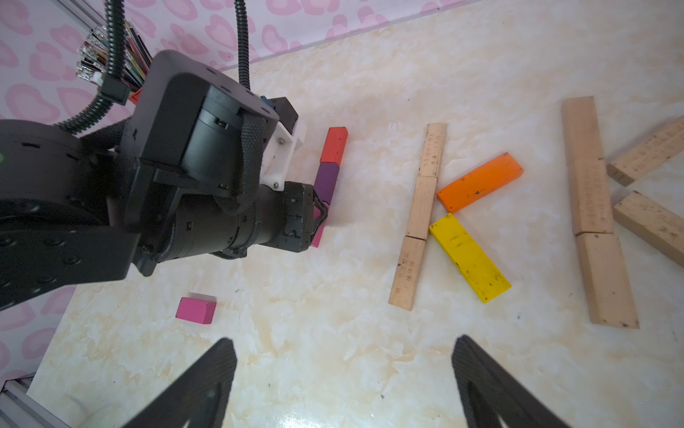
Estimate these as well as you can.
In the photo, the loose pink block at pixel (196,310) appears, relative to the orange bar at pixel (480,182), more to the left.
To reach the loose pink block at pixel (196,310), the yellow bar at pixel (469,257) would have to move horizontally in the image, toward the left.
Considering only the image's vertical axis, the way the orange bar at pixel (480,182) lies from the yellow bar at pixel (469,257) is up.
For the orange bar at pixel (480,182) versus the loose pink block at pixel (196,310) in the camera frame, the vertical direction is up.
